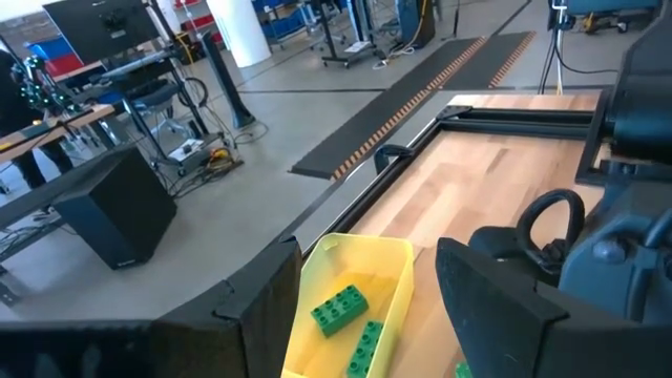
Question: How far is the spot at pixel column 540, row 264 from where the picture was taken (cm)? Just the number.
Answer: 26.8

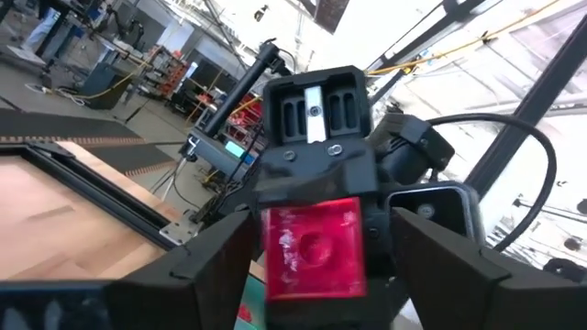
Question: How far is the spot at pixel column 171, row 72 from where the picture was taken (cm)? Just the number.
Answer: 522.6

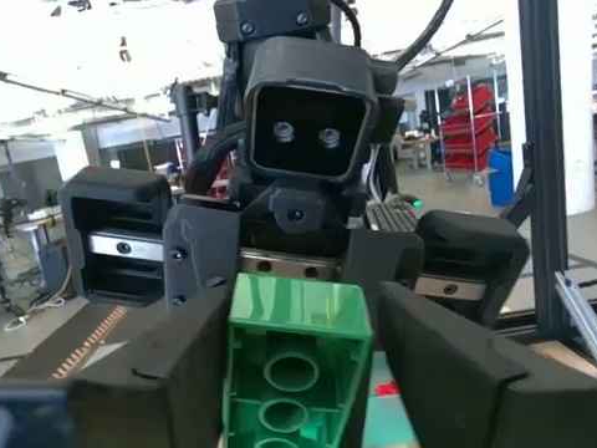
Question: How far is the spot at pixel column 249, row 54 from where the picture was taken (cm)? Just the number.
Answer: 20.2

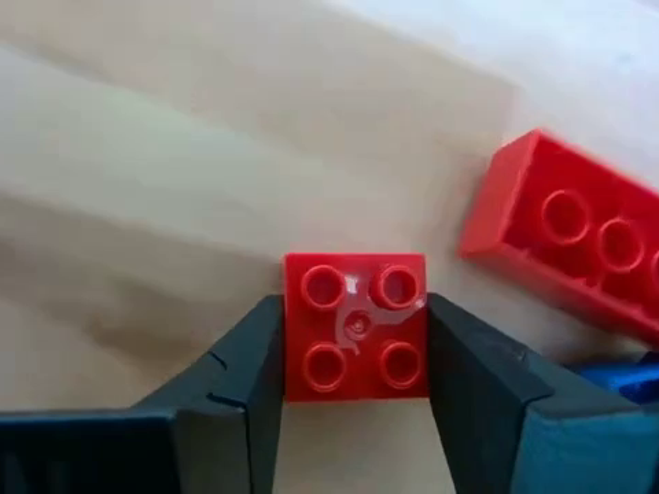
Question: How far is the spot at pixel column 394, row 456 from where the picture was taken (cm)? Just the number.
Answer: 12.4

